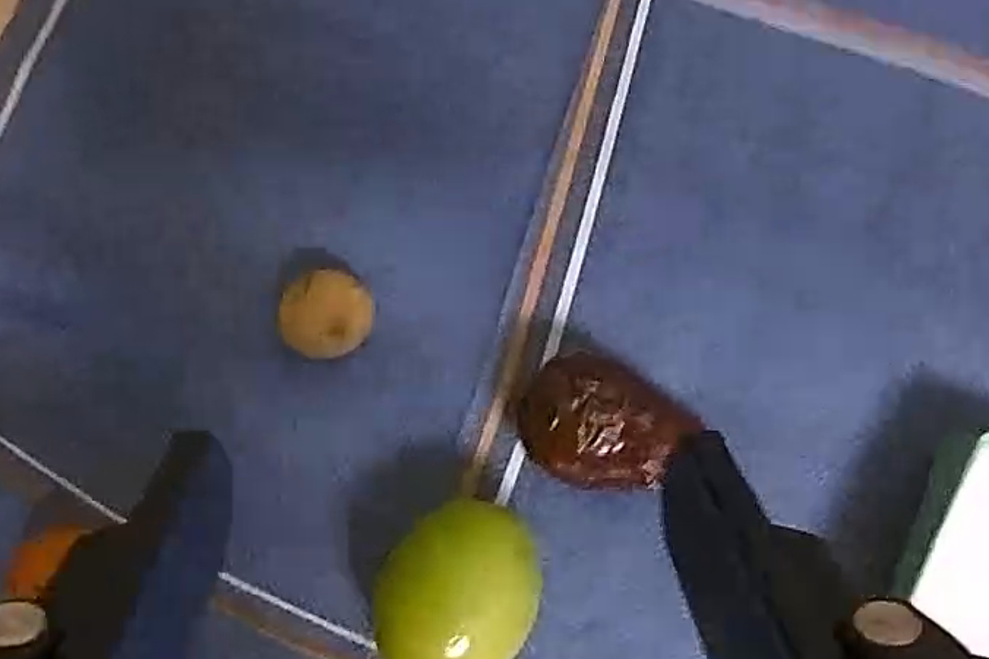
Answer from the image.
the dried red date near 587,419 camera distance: 21.5cm
